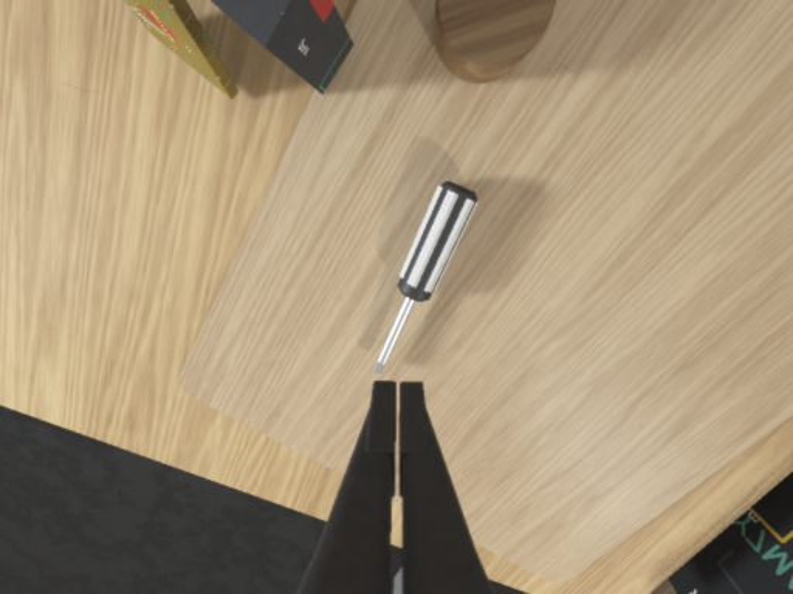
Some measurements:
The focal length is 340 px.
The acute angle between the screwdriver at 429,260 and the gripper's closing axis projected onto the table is 68 deg.
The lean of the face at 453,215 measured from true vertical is 83 deg.
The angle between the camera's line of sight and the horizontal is 70 deg.
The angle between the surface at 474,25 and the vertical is 90 deg.
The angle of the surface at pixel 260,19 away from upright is 90 deg.
